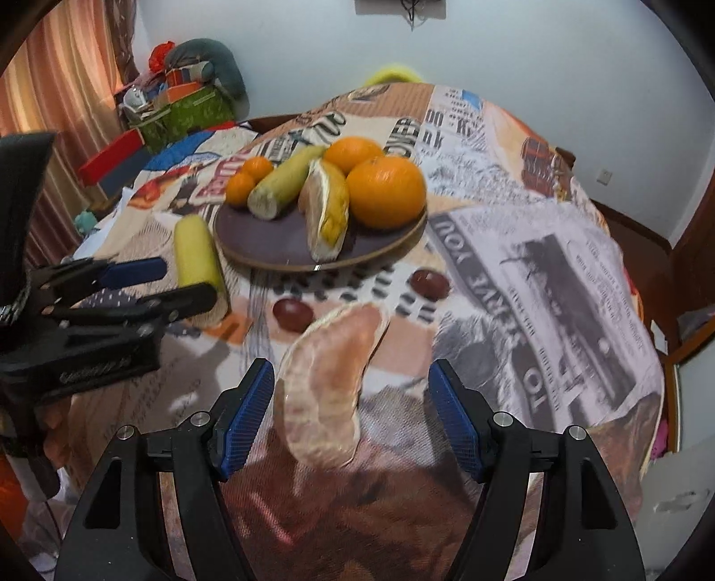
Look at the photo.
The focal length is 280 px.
Seen from the camera, which is farther off, the spot at pixel column 401, row 330 or the spot at pixel column 371, row 493? Reply in plain English.
=> The spot at pixel column 401, row 330 is further away.
Could you figure out which of the spot at pixel column 530, row 102 and the spot at pixel column 370, row 433 is farther away? Reply in plain English.
=> The spot at pixel column 530, row 102 is further away.
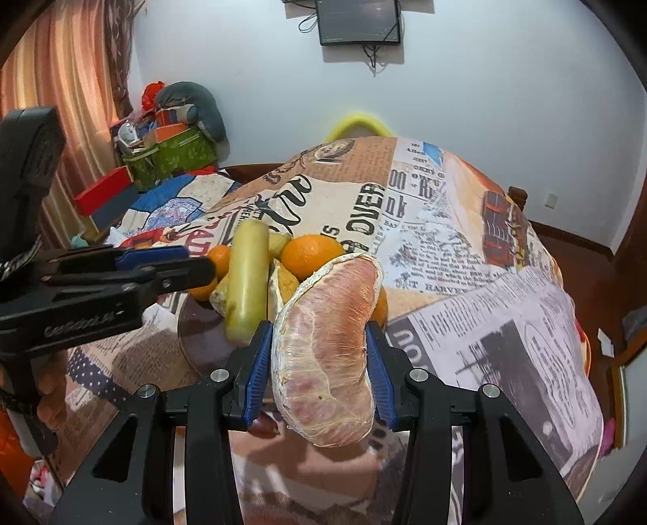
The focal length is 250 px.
Seen from the camera, which is farther off, the spot at pixel column 366, row 373 or the spot at pixel column 395, row 115? Reply in plain English.
=> The spot at pixel column 395, row 115 is further away.
Could you figure out which of the spot at pixel column 389, row 89 and the spot at pixel column 277, row 387 is farther away? Reply in plain English.
=> The spot at pixel column 389, row 89 is further away.
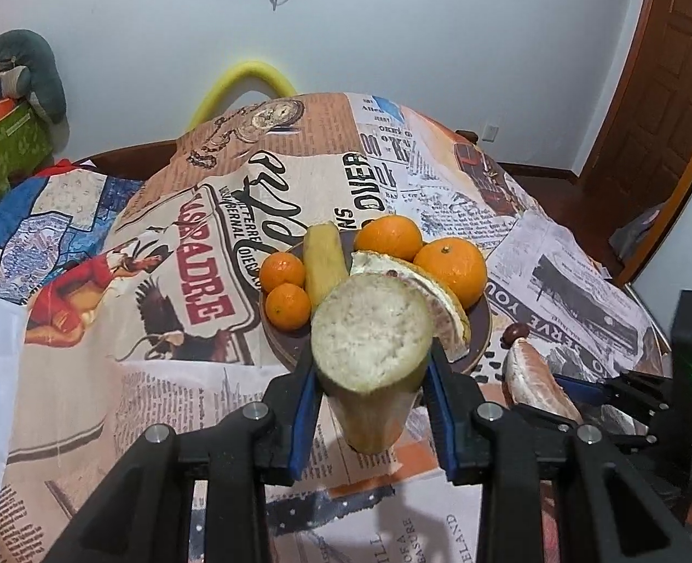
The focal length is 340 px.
Seen from the camera, which is farther off, the spot at pixel column 547, row 475 or the spot at pixel column 313, row 266? Reply in plain English.
=> The spot at pixel column 313, row 266 is further away.
Could you figure out which of the spot at pixel column 605, row 86 and the spot at pixel column 326, row 498 is farther away? Reply in plain English.
=> The spot at pixel column 605, row 86 is further away.
